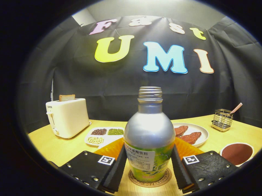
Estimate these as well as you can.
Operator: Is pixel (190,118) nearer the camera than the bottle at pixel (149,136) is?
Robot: No
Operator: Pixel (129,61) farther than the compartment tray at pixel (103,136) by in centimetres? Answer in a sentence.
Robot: How much farther pixel (129,61) is than the compartment tray at pixel (103,136) from the camera: 26.9 centimeters.
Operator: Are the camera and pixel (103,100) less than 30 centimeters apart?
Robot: No
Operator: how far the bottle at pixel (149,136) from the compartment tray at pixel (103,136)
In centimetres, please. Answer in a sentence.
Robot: Between the bottle at pixel (149,136) and the compartment tray at pixel (103,136), the distance is 26.5 centimeters.
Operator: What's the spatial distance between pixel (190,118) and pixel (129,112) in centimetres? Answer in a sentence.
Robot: A string stretched from pixel (190,118) to pixel (129,112) would measure 38.5 centimeters.
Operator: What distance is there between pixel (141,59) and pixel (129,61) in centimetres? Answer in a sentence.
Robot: In the real scene, pixel (141,59) and pixel (129,61) are separated by 7.5 centimeters, point to point.
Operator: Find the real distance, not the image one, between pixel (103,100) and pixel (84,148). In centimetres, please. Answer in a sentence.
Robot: The direct distance between pixel (103,100) and pixel (84,148) works out to 39.0 centimeters.
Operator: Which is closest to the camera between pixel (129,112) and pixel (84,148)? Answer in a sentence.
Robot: Comparing pixel (129,112) and pixel (84,148), the smaller distance from the camera belongs to pixel (84,148).
